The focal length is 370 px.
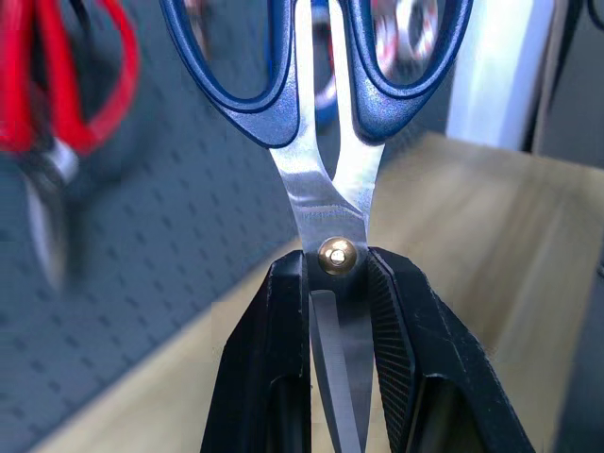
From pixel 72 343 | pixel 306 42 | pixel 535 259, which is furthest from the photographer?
pixel 535 259

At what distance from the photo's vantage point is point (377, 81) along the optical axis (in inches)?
3.48

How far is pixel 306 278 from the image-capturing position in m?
0.089

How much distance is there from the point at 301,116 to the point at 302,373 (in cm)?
6.0

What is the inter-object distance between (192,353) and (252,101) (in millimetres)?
285

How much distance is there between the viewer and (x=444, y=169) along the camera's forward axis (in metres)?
0.557

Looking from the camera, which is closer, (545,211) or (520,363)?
(520,363)

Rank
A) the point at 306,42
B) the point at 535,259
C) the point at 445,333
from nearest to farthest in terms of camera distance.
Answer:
1. the point at 445,333
2. the point at 306,42
3. the point at 535,259

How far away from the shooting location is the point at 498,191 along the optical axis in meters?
0.506

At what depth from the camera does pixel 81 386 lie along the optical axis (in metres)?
0.296

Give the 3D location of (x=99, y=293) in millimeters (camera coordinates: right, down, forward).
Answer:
(-156, 49, 283)

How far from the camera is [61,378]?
285 mm

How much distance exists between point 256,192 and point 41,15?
0.220 meters

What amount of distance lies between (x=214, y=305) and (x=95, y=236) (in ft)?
0.462

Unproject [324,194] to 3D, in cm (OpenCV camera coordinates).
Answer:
(0.6, -0.9, 9.7)

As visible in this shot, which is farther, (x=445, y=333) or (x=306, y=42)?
(x=306, y=42)

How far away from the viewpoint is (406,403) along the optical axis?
64mm

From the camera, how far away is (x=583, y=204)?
472mm

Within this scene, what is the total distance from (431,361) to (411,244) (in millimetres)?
377

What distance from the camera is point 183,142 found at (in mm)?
282

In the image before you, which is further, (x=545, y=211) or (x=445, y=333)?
(x=545, y=211)

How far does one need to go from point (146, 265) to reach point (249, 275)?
11.9 cm

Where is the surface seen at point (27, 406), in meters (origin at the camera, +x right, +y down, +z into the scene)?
(-0.203, 0.131, 0.272)
